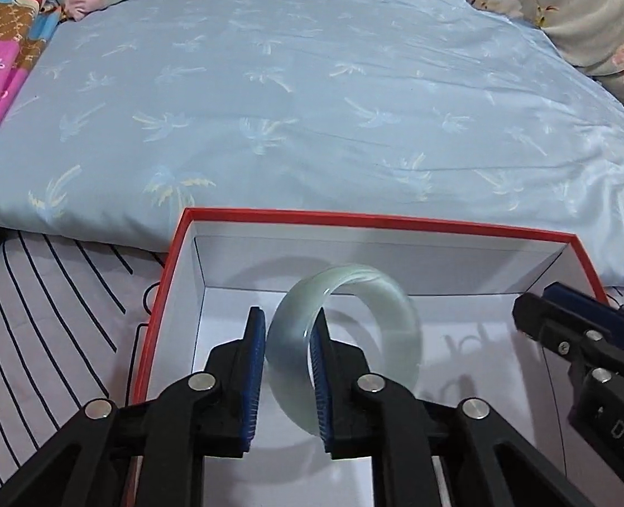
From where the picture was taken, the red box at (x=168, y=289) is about 126 millimeters away.
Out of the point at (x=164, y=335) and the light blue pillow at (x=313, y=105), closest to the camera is the point at (x=164, y=335).
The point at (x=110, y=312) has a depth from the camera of 170 millimeters.
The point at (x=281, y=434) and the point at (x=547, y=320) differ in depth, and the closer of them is the point at (x=547, y=320).
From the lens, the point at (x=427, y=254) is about 175 millimeters away.
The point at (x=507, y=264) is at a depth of 186 millimeters.
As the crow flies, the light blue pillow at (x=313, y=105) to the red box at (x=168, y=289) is 199 millimeters.
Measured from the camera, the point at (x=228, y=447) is 64 millimeters away.
